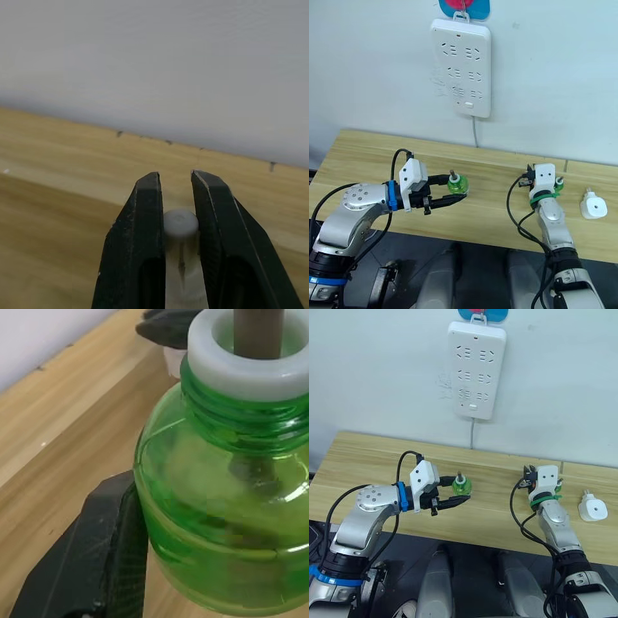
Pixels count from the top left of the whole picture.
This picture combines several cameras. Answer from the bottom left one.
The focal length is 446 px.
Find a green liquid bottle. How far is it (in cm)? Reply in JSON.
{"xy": [252, 514], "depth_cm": 6.9}
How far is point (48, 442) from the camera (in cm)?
27.1
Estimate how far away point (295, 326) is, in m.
0.068
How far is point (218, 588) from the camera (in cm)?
7.9
